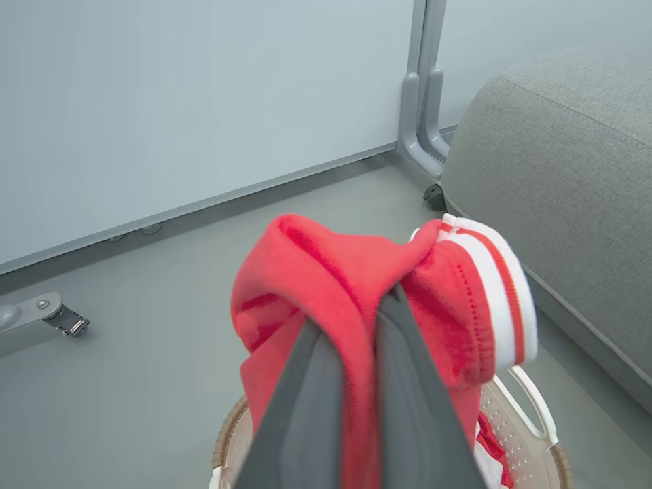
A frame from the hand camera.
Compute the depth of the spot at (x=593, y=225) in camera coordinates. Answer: Close to 34.9 centimeters.
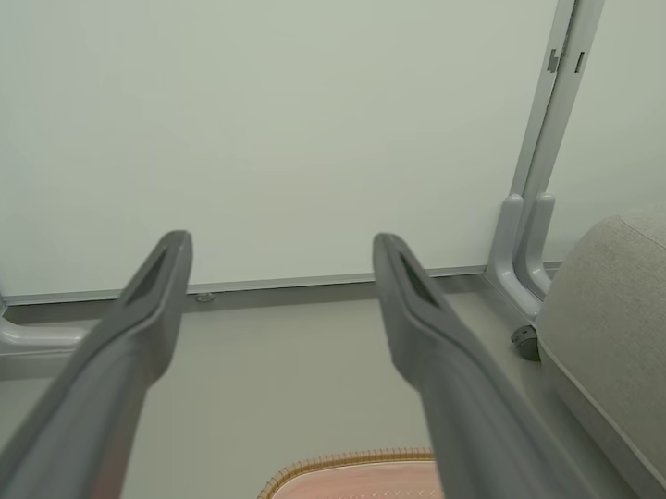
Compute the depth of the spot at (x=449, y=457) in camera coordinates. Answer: Close to 7.4 centimeters.
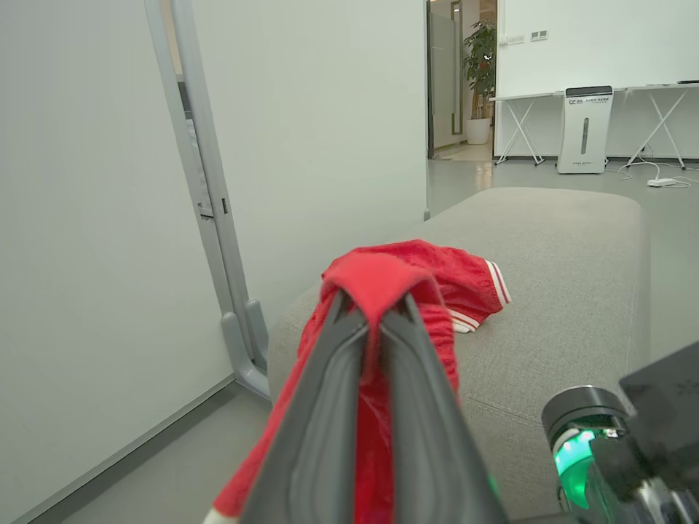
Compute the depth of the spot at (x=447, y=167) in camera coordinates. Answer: Close to 337.2 centimeters.
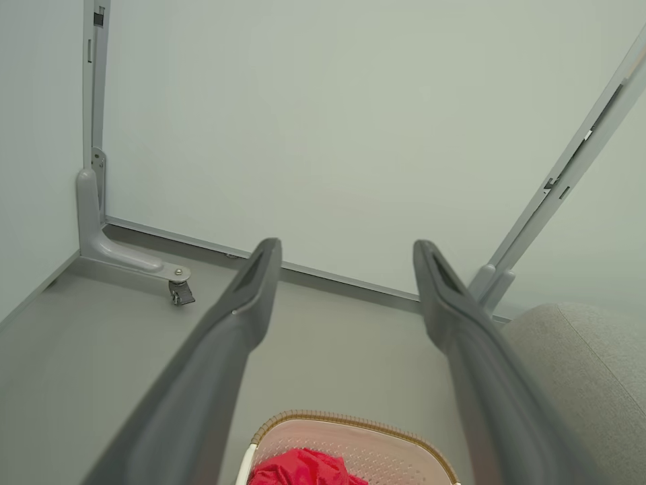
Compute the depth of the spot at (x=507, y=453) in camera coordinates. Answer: Close to 5.3 centimeters.
